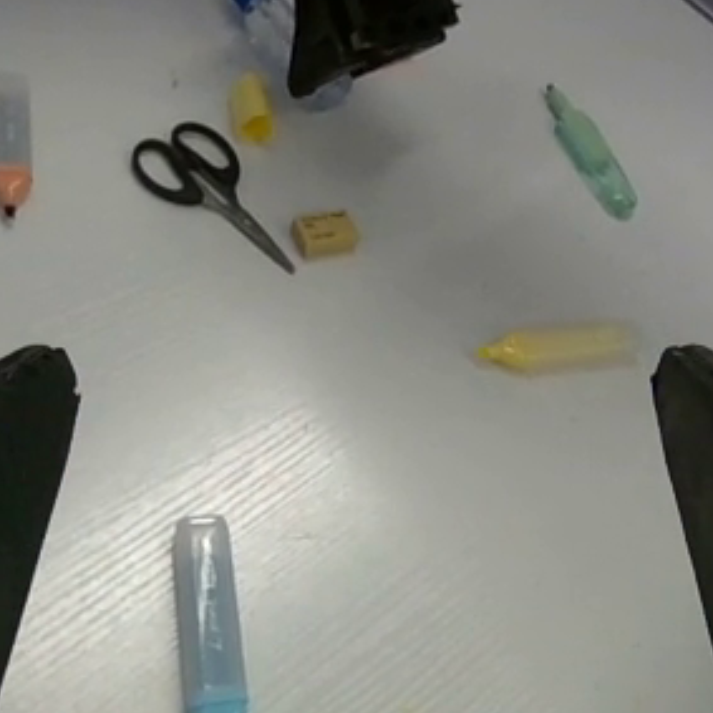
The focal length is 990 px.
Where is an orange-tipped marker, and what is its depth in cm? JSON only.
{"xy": [3, 104], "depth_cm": 54.0}
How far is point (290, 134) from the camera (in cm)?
59.9
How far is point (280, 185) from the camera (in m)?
0.572
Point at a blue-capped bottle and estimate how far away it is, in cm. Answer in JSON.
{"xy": [268, 13], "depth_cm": 65.0}
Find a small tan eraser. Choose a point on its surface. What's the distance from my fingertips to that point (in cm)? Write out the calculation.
Where the fingertips would meet: pixel (361, 364), depth ~ 14.9 cm
Small tan eraser: pixel (323, 235), depth ~ 54.3 cm
Forward = object depth - fingertip depth = 54.3 - 14.9 = 39.4 cm
Right of the fingertips ~ -3.6 cm
Down from the fingertips ~ -2.8 cm
Distance = sqrt(forward**2 + right**2 + down**2) = sqrt(39.4**2 + (-3.6)**2 + (-2.8)**2) = 39.7 cm
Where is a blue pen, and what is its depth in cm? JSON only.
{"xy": [205, 575], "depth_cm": 40.8}
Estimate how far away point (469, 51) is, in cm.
70.3
